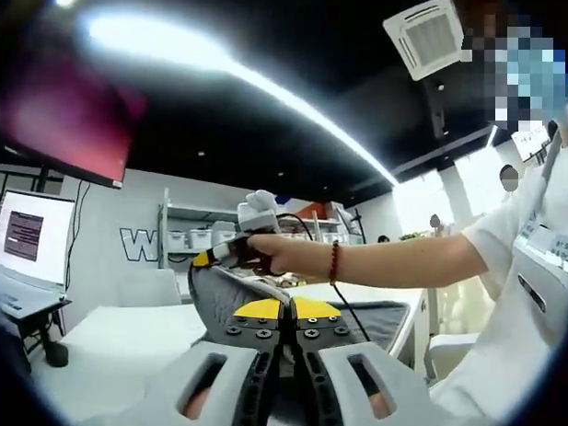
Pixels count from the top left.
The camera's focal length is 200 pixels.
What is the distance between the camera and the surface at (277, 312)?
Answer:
8.9 centimeters.
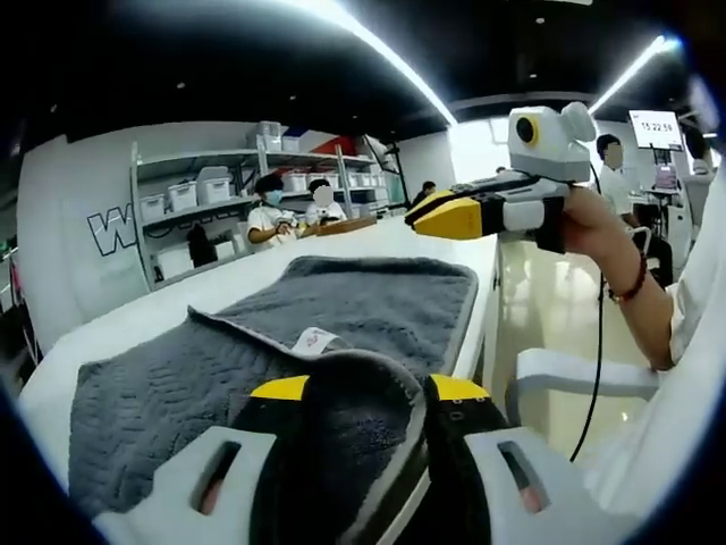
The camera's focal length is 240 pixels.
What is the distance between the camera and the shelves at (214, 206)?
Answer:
188.6 centimeters.
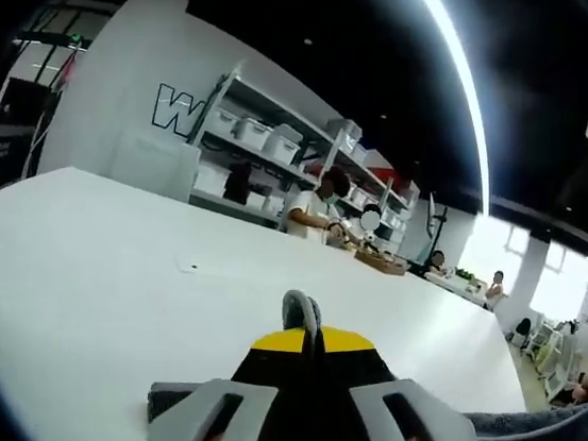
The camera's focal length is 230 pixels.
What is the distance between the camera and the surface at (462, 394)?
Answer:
19.2 centimeters.
